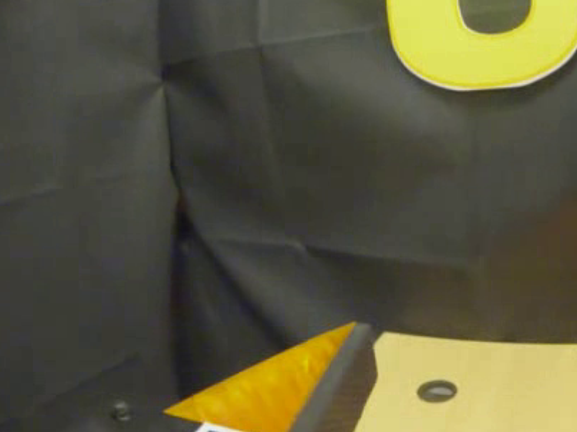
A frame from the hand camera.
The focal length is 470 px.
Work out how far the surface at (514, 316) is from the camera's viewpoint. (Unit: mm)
619

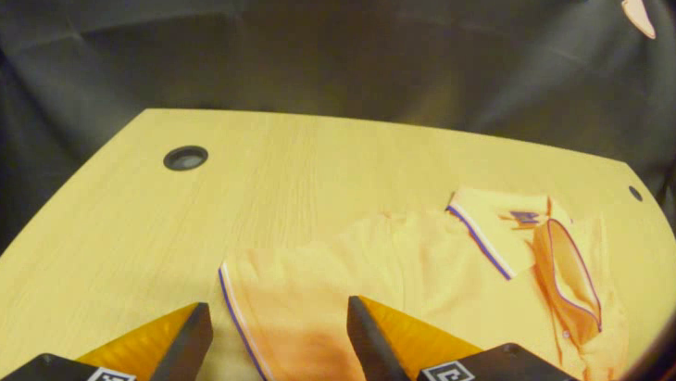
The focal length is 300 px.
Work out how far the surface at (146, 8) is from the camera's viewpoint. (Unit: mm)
281

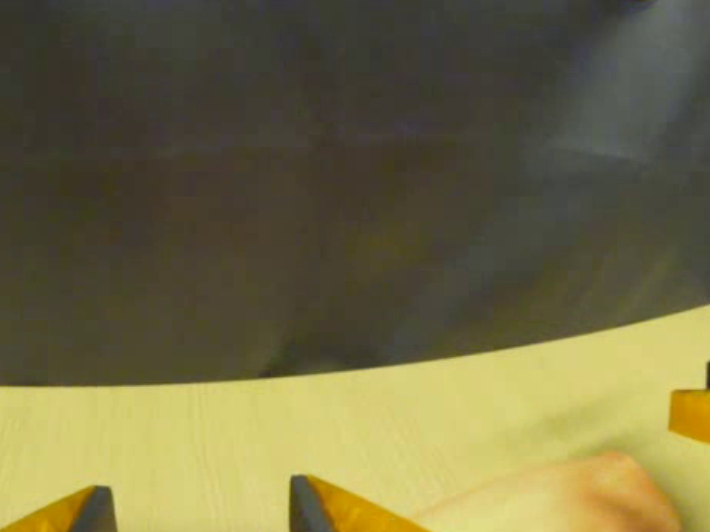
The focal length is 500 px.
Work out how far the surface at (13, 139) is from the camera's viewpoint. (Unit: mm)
192

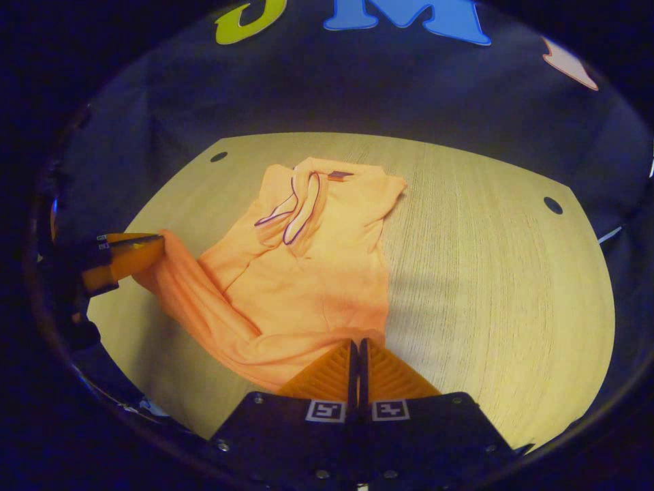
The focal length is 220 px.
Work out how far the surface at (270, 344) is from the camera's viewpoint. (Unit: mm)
184

